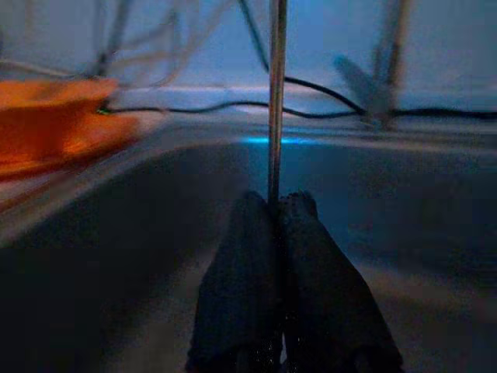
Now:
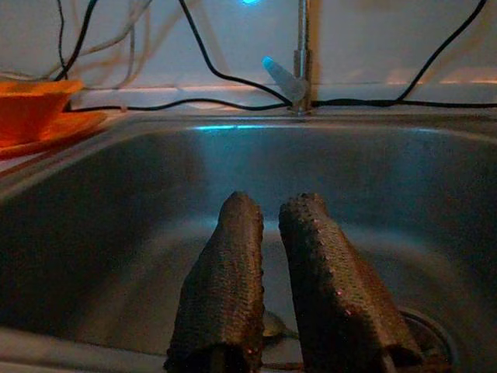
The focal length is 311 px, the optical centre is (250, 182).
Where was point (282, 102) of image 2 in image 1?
[351, 109]
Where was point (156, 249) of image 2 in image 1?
[189, 280]
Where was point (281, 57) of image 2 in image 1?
[357, 54]
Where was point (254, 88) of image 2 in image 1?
[315, 92]
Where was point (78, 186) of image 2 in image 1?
[98, 216]
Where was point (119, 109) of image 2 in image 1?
[159, 111]
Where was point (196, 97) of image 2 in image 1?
[246, 100]
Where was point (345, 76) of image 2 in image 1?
[438, 79]
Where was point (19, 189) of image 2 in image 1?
[18, 228]
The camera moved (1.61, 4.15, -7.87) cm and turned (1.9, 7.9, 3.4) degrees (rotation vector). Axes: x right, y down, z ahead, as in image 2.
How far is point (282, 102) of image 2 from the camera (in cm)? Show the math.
Same point in image 1: (351, 109)
Lens distortion: small
Corrected for the turn = (351, 109) rotated by (-1.9, -7.9, -3.4) degrees = (301, 118)
Disparity in x = 301 - 282 = 19 px
Pixels from centre = 301 - 250 = 51 px
Depth = (focal length * move right - pixels from centre * move ahead) / disparity = (311 * 1.61 - 51 * (-7.87)) / 19 = (500.71 - (-401.37)) / 19 = 902.08 / 19 = 47.5 cm
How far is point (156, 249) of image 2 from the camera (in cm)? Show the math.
Same point in image 1: (189, 280)
Lens distortion: small
Corrected for the turn = (189, 280) rotated by (-1.9, -7.9, -3.4) degrees = (149, 300)
Disparity in y = 300 - 249 = 51 px
Pixels from centre = 300 - 182 = 118 px
Depth = (focal length * move down - pixels from centre * move ahead) / disparity = (311 * 4.15 - 118 * (-7.87)) / 51 = (1290.65 - (-928.66)) / 51 = 2219.31 / 51 = 43.5 cm
